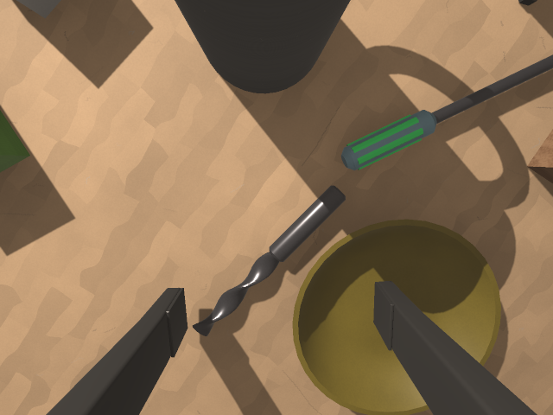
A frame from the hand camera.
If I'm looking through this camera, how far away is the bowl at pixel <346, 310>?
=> about 18.7 centimetres
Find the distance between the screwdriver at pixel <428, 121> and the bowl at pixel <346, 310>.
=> about 11.3 centimetres
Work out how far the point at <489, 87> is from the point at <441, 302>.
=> about 12.1 centimetres
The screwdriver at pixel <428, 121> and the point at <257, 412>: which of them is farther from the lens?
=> the point at <257, 412>
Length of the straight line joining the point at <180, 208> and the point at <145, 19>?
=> about 9.9 centimetres
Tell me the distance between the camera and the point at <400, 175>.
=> about 18.0 centimetres
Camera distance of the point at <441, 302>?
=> about 18.7 centimetres
